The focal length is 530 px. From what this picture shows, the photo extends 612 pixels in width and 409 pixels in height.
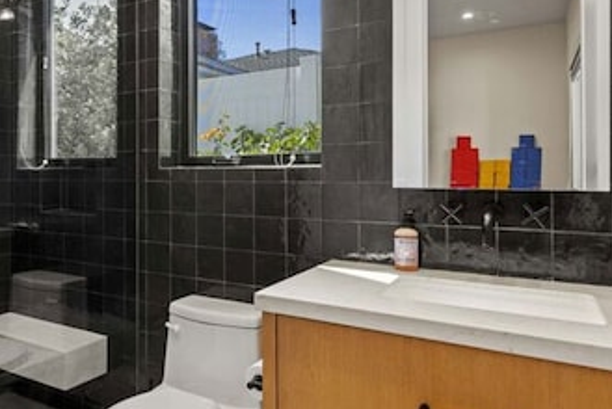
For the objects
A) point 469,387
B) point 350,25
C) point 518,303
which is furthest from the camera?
point 350,25

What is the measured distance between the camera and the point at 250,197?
201cm

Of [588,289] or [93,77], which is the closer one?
[588,289]

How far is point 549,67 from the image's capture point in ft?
5.21

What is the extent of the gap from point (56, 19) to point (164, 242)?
3.35 ft

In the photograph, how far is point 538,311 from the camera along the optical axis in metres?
1.43

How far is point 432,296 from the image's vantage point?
153 centimetres

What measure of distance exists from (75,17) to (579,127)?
5.95ft

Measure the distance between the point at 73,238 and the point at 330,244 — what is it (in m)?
1.05

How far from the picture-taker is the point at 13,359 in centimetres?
195

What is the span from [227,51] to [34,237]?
1075mm

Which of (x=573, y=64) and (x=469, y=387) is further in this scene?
(x=573, y=64)

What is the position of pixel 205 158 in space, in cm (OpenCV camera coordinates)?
(-42, -19, 213)

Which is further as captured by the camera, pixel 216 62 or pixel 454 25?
pixel 216 62

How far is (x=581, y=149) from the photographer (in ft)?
5.15

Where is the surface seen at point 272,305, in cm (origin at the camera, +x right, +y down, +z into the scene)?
(-9, 25, 136)

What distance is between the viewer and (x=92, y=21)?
2081mm

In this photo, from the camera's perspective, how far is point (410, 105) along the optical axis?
1729mm

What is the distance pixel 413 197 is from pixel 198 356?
0.90m

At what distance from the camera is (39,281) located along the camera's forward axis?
78.9 inches

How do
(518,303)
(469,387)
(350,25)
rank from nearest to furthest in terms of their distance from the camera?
(469,387) → (518,303) → (350,25)

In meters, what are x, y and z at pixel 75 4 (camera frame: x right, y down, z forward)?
(-0.96, -0.83, 2.02)

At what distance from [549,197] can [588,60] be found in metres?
0.38
